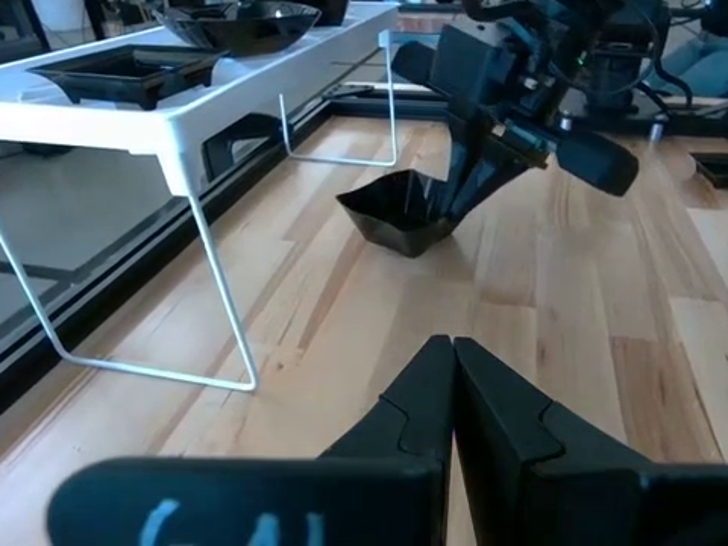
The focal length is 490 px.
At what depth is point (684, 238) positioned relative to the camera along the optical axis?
38.5 centimetres

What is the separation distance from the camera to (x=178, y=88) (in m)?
0.229

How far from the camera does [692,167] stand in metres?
0.504

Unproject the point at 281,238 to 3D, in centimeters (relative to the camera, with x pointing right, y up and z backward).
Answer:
(-6.8, 2.9, -42.5)

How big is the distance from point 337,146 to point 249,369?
387 millimetres

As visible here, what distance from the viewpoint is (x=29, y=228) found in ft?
7.674

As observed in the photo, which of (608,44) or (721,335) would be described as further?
(608,44)

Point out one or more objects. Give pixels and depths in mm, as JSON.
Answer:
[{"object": "boards", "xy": [571, 326], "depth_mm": 306}, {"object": "table", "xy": [419, 326], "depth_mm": 317}]

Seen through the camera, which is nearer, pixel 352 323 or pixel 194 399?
pixel 194 399

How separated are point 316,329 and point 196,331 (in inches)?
3.04

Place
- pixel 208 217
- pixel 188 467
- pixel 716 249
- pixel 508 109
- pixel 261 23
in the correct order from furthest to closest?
pixel 208 217 > pixel 716 249 > pixel 508 109 > pixel 261 23 > pixel 188 467

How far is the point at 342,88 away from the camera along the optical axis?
0.727 m

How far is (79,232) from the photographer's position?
7.441 feet

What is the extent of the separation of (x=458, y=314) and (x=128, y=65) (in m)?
0.233

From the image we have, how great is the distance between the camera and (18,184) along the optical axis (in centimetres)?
277.7

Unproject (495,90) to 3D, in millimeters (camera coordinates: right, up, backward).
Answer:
(80, 111, -292)

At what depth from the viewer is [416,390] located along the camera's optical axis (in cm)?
7.6

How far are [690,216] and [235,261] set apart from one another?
39.8 cm
